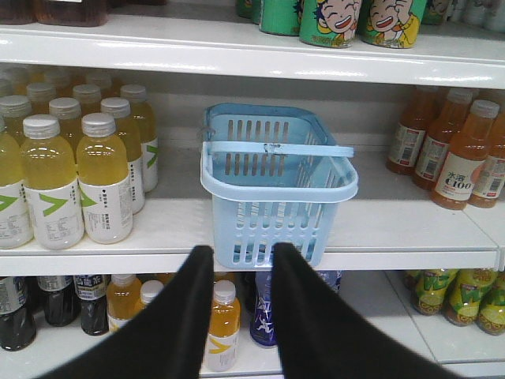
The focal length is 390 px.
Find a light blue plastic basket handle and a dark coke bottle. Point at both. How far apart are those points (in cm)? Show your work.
Light blue plastic basket handle: at (218, 146), depth ≈ 45.6 cm
Dark coke bottle: at (18, 329), depth ≈ 71.3 cm
Offset across the image ≈ 49.2 cm
Depth offset = 71.3 - 45.6 = 25.7 cm
Straight-line distance = √(offset across the image² + depth offset²) = √(49.2² + 25.7²) = 55.5 cm
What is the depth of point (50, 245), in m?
0.538
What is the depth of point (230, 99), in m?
0.826
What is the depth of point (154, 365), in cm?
6.5
